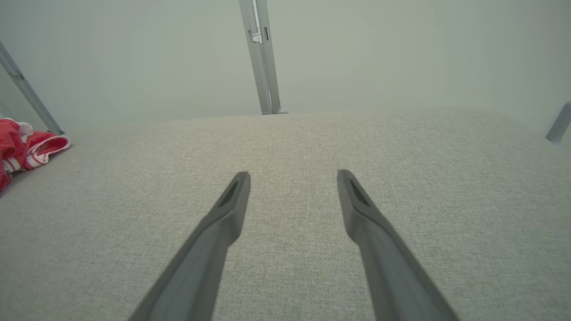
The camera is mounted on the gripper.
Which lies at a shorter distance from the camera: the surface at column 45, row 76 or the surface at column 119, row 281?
the surface at column 119, row 281
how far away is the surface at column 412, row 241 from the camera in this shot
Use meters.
roughly 0.192 m
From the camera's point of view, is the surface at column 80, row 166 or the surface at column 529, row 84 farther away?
the surface at column 529, row 84
